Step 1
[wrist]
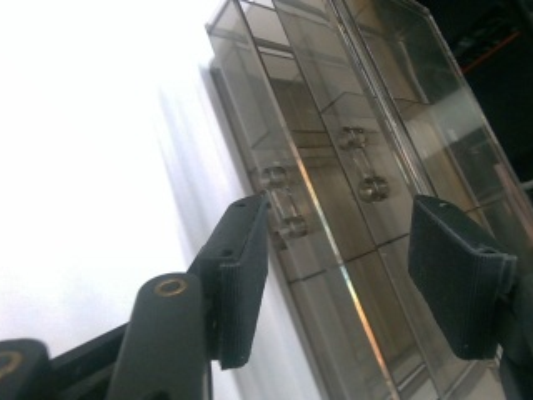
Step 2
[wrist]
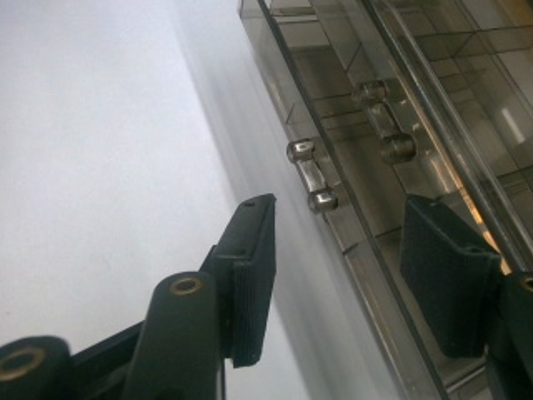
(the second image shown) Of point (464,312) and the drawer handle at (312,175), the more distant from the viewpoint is the drawer handle at (312,175).
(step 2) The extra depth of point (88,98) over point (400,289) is 55 mm.
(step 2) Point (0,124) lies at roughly 199 mm from the camera.
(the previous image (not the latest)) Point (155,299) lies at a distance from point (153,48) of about 207 mm.
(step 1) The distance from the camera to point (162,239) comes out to 185 mm.
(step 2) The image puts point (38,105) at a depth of 206 mm.
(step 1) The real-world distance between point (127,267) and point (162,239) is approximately 22 mm.
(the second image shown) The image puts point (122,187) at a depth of 197 mm.
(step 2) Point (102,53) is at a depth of 227 mm.
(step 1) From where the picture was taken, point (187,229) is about 195 mm away.
